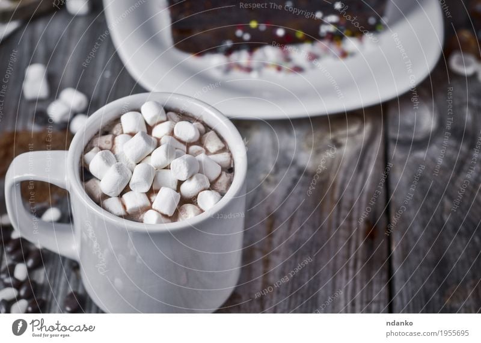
is the white ceramic mug at 139,246 further away than 700 millimetres from cam -> No
Need depth of the mug handle at 25,219 from the camera. (in millimetres) Leave out the unit. -> 436
At what distance from the camera does the mug rim at 165,101 appear, in millimetres? Leave out the unit. -> 418
farther from camera: the point at 163,106 than the point at 460,293? -> No
depth from camera for the point at 372,81
(in millimetres) Leave out the unit. -> 538
How far from the white ceramic mug at 139,246 is the point at 460,293, in millimetres? Leave out the unit. -> 192
